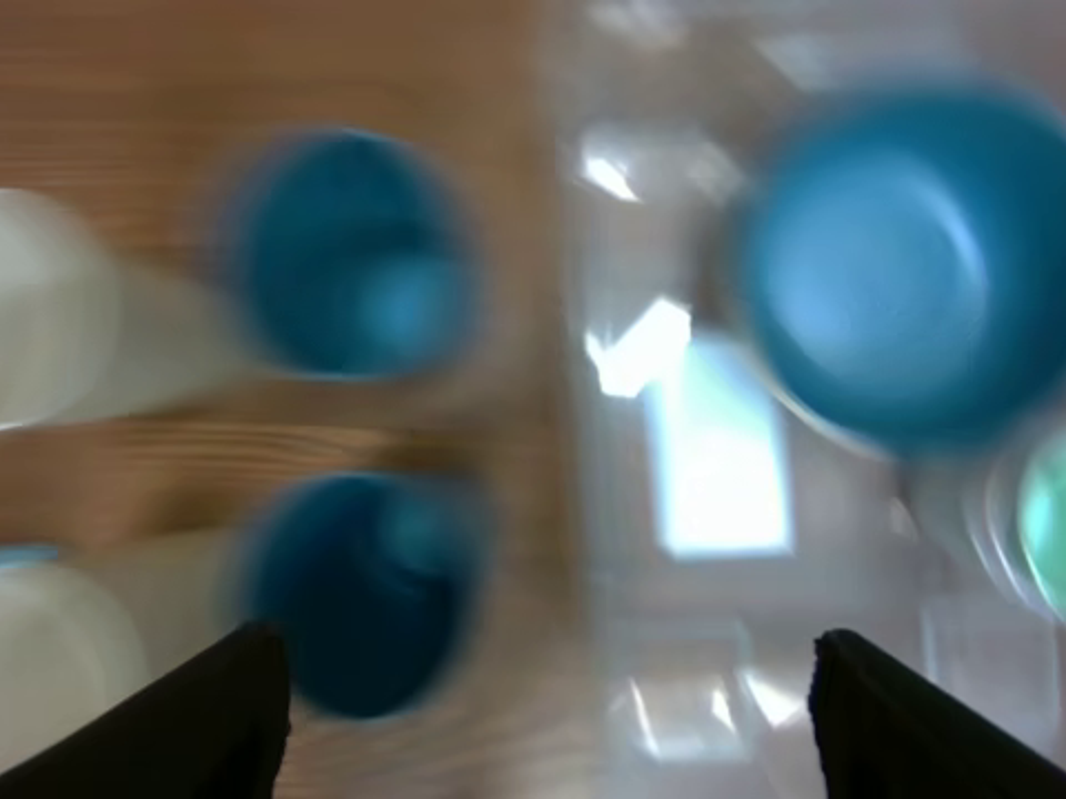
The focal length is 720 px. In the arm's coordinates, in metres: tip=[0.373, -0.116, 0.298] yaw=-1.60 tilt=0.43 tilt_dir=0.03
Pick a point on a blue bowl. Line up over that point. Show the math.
Blue bowl: at (933, 258)
Going straight down, the gripper lands at: (571, 447)
Offset right in the picture ~ 0.179 m
Offset up in the picture ~ 0.100 m
Picture right, in the arm's axes = (cos(yaw), sin(yaw)) = (cos(-1.60), sin(-1.60)) = (-0.029, -1.000)
Picture up, in the arm's axes = (-sin(yaw), cos(yaw)) = (1.000, -0.029)
Move = offset right * picture right + offset up * picture up = 0.179 * (-0.029, -1.000) + 0.100 * (1.000, -0.029) = (0.095, -0.182) m
Goal = tip + move = (0.373, -0.116) + (0.095, -0.182) = (0.468, -0.298) m
Length of the move = sqrt(0.095**2 + (-0.182)**2) = 0.205 m
Lined up already (within 0.02 m)? 0.205 >= 0.02, so no
